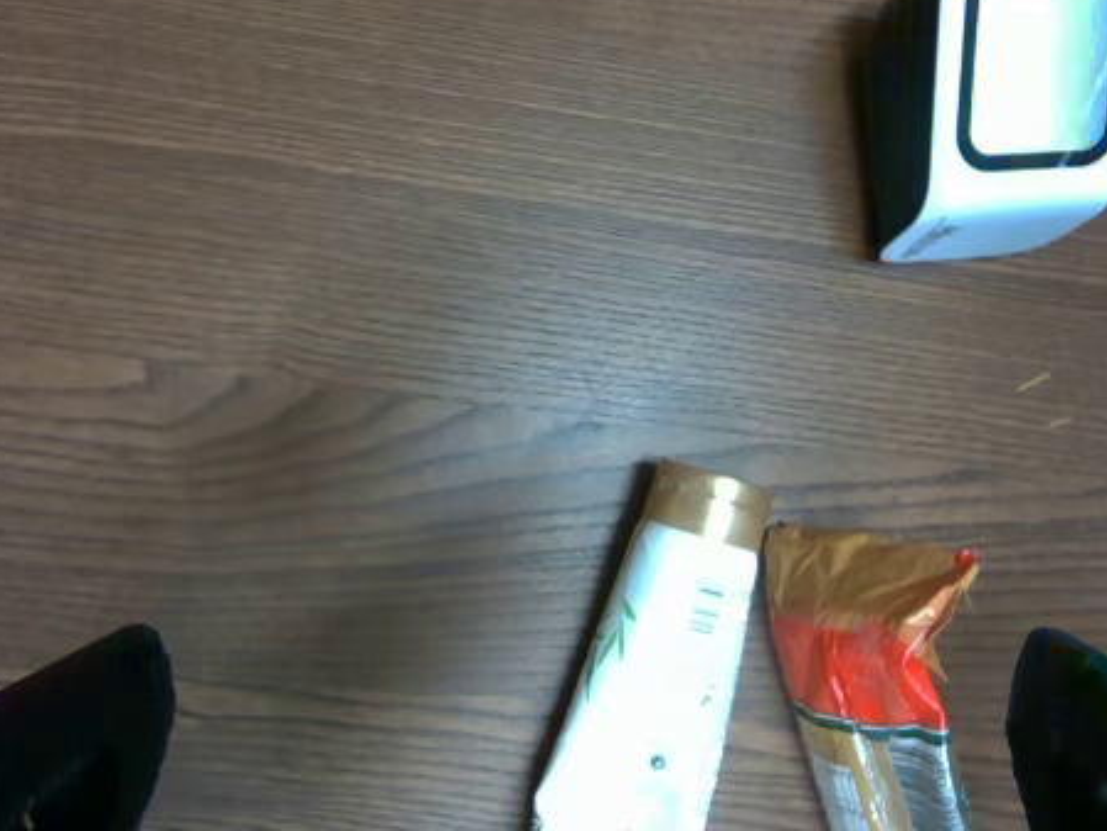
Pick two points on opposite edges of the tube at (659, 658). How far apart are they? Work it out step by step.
Real size ≈ 5.8 cm
Endpoints: (591, 642), (735, 677)
Apparent size = √((735 − 591)² + (677 − 642)²) = 148 px
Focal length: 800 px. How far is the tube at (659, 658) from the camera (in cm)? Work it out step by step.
Depth = focal length × real size / apparent size = 800 × 5.8 / 148 = 31.4 cm
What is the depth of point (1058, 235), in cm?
35.3
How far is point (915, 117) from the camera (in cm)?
32.2
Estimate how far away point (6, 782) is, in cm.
6.9
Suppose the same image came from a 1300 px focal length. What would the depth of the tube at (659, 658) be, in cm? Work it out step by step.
Depth = focal length × real size / apparent size = 1300 × 5.8 / 148 = 50.9 cm
